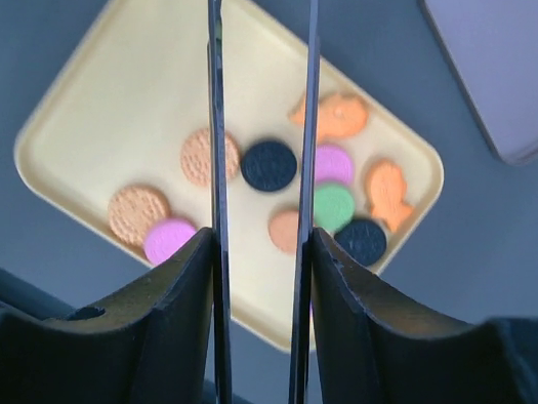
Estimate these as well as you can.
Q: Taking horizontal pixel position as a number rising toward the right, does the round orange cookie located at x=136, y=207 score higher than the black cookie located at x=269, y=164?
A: no
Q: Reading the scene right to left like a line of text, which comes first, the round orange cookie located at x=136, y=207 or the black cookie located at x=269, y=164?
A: the black cookie
